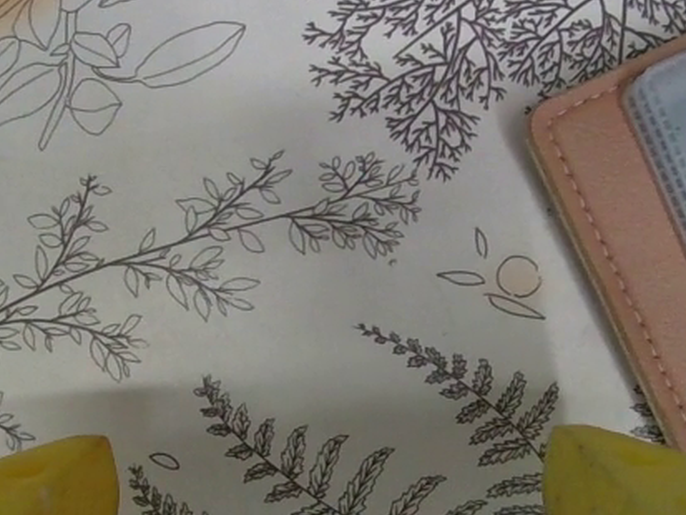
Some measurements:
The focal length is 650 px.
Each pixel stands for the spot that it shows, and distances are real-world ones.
distance the spot at pixel 567,173 and the spot at pixel 512,67
Answer in a sentence.
The distance is about 2.1 centimetres.
Is it more than 20 centimetres from the camera to the spot at pixel 376,176?
nope
Work out how far the spot at pixel 44,289 is from the spot at pixel 68,95. Answer in a sentence.
I'd say 3.4 centimetres.
How far is the spot at pixel 512,67 from where the picture was taken? Tell me briefly.
About 11.0 centimetres from the camera.
I need to know if the spot at pixel 68,95 is closer than 20 centimetres to the camera.
yep
